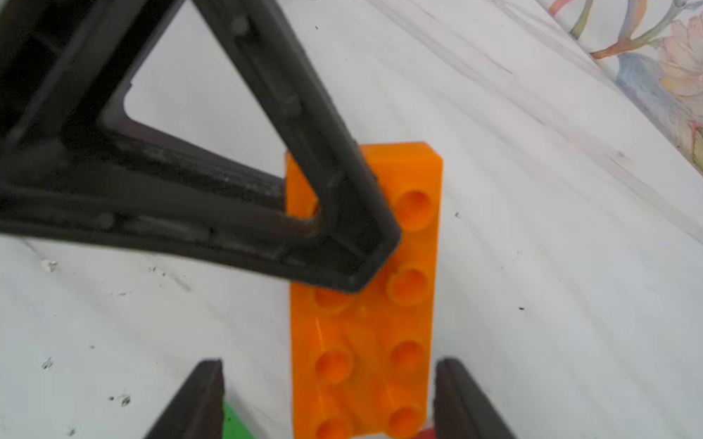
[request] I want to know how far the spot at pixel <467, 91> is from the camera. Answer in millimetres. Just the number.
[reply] 416
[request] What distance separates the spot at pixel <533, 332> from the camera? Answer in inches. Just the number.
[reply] 12.8
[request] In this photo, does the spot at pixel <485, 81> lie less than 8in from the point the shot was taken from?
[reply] nope
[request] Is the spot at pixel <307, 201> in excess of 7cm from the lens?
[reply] yep
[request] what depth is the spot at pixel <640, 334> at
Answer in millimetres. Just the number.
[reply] 357
